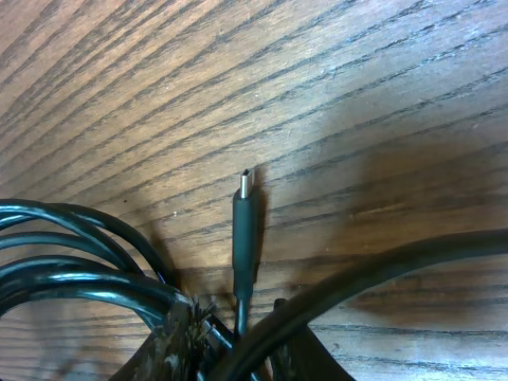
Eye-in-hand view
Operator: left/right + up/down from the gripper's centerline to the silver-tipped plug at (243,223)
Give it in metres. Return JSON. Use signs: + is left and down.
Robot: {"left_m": -0.001, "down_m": -0.017}
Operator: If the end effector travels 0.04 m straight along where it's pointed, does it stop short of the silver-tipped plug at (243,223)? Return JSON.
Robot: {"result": false}
